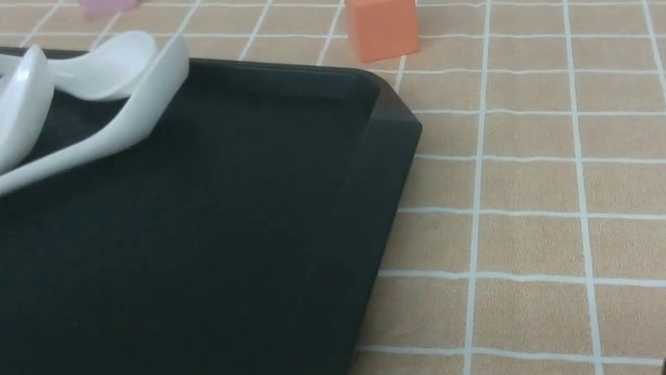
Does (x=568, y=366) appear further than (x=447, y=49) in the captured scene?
No

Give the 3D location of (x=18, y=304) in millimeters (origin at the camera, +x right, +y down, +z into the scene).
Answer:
(-131, 49, 336)

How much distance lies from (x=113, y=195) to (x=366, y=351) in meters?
0.159

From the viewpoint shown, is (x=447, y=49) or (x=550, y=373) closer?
(x=550, y=373)

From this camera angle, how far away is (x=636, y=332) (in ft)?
0.924

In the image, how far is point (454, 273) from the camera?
12.50 inches

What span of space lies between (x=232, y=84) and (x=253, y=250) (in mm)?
128

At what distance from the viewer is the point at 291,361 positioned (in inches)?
10.55

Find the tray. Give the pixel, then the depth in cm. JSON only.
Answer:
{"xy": [108, 333], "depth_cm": 31.8}

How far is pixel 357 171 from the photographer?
0.338m

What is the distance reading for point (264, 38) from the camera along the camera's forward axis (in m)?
0.484

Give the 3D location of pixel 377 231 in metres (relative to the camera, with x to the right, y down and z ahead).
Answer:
(0.018, 0.018, 0.310)

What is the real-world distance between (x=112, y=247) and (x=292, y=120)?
11.4cm

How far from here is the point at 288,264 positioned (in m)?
0.332

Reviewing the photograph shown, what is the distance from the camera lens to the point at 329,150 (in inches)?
15.26

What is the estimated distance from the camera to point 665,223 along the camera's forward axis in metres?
0.323

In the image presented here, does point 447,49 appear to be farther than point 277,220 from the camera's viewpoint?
Yes

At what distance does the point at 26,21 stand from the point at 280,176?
0.256 metres

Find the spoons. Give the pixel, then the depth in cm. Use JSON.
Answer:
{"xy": [7, 121], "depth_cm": 40.1}

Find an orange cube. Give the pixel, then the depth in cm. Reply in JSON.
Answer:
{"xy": [380, 15], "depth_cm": 43.4}
